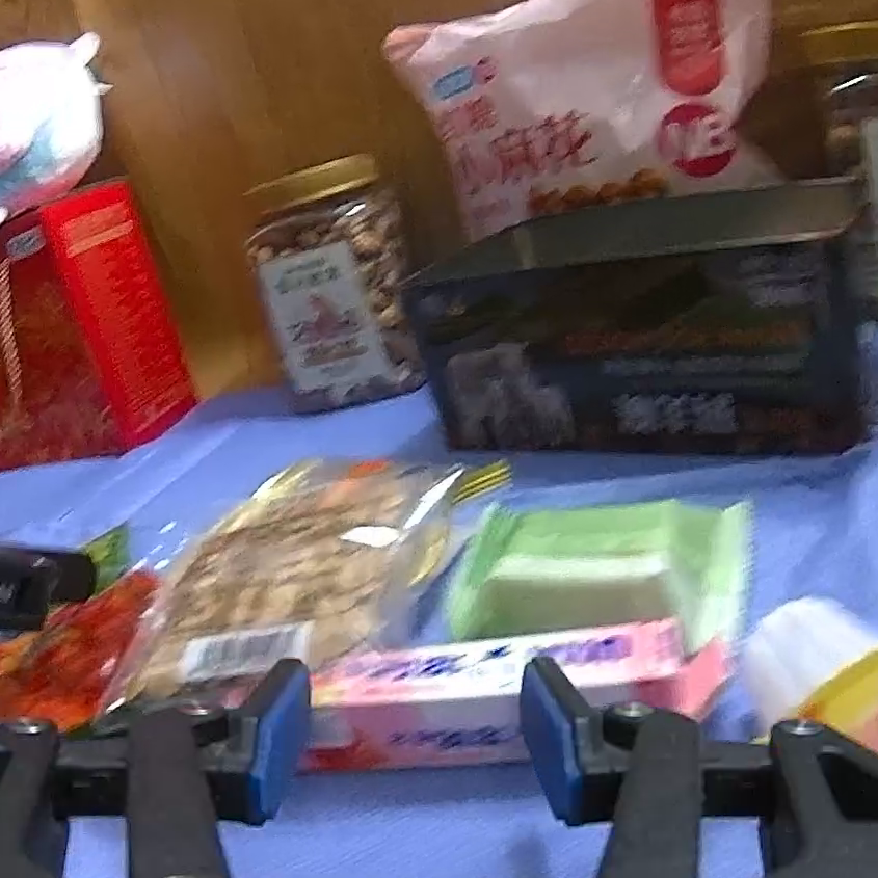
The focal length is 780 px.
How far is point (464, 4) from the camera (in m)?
0.440
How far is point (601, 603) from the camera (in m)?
0.207
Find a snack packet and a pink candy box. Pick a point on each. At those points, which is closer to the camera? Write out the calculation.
Snack packet: at (614, 85), depth ~ 38.1 cm
Pink candy box: at (423, 704), depth ~ 18.1 cm
Depths: 18.1 < 38.1
Closer: pink candy box
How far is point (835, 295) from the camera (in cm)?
23.2
